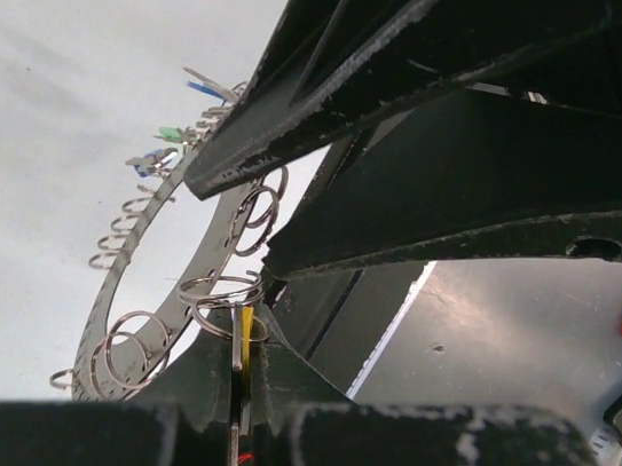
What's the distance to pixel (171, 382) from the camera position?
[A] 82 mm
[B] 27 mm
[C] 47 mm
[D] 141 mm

[A]

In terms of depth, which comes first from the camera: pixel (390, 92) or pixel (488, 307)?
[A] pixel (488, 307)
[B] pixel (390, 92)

[B]

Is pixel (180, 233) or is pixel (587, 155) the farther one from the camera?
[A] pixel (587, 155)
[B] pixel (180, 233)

[B]

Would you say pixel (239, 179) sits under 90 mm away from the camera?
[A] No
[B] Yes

[A]

